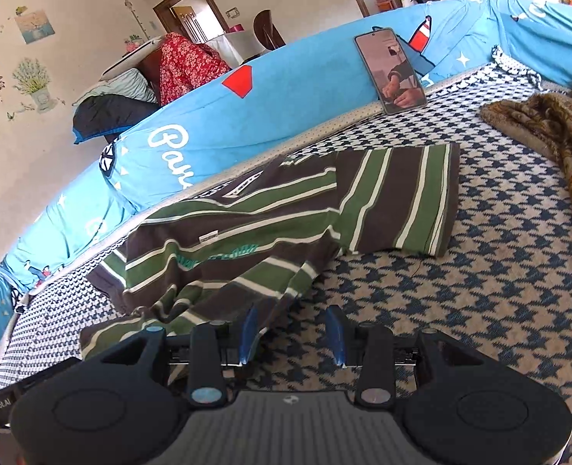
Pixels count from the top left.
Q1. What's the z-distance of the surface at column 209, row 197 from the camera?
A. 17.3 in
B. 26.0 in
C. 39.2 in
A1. A

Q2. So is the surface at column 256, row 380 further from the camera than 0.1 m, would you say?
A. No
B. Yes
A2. B

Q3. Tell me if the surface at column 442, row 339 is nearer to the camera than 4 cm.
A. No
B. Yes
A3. A

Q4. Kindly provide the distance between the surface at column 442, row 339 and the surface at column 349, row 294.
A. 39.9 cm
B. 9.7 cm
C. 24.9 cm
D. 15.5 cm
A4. D

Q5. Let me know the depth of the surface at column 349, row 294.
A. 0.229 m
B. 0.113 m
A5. A

